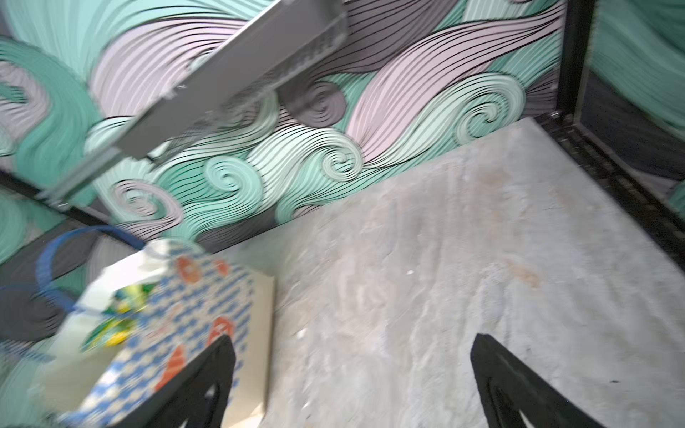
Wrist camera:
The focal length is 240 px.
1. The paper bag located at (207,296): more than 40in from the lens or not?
Nope.
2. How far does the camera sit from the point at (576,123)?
About 19in.
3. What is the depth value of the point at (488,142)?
About 21in.
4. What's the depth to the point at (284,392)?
About 17in.
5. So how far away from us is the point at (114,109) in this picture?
About 20in.
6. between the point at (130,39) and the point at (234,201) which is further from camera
The point at (234,201).
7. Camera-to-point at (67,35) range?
About 16in.
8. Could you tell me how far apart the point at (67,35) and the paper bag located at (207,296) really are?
About 19in.
